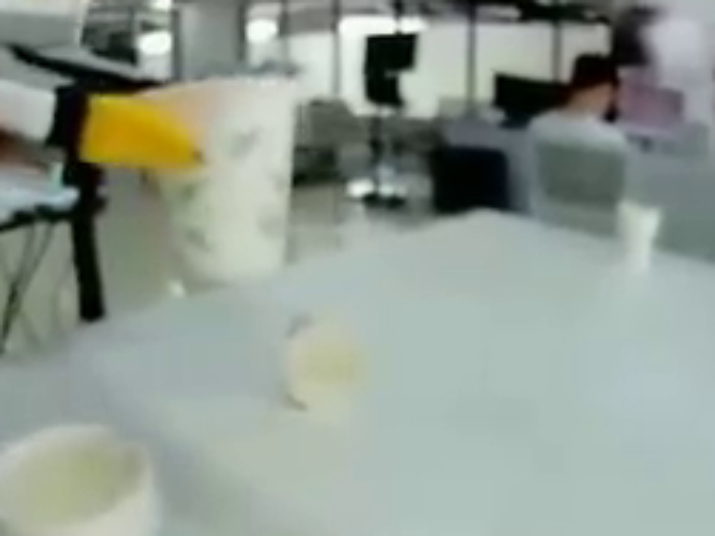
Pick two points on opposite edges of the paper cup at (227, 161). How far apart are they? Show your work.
True size ≈ 8.3 cm
Endpoints: (222, 81), (235, 280)
Apparent size = sqrt((235 - 222)^2 + (280 - 81)^2) = 199 px
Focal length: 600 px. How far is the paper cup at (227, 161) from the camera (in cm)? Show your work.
Depth = focal length * true size / apparent size = 600 * 8.3 / 199 = 25.0 cm
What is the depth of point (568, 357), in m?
0.545
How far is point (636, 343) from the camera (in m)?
0.572
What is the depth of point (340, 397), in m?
0.491
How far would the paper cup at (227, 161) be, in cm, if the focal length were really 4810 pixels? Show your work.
Depth = focal length * true size / apparent size = 4810 * 8.3 / 199 = 200.6 cm
